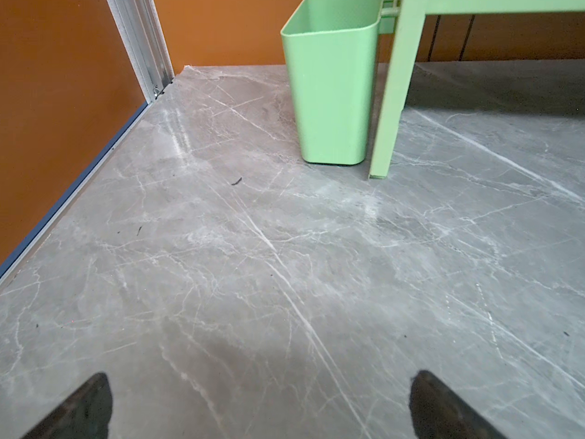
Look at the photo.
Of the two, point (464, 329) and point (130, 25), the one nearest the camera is point (464, 329).
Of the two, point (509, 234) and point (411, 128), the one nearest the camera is point (509, 234).
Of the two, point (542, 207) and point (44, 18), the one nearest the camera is point (542, 207).
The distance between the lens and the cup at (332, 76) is 0.205 m.
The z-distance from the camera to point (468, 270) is 0.203 m.
